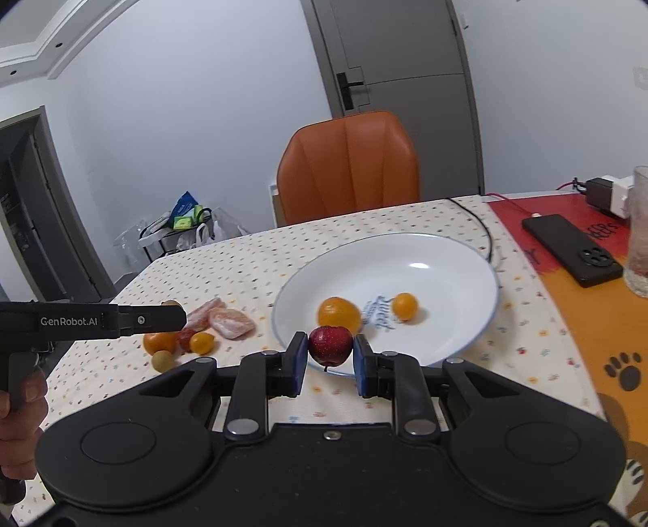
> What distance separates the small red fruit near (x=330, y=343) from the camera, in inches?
I'd estimate 4.9 inches.
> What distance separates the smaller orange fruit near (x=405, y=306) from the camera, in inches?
I'd estimate 10.3 inches.
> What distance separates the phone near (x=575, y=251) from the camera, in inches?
I'd estimate 10.8 inches.
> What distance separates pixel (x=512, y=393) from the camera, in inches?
I'd estimate 2.6 inches.
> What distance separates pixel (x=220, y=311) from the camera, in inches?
I'd estimate 13.3 inches.
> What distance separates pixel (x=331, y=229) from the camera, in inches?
I'd estimate 20.2 inches.
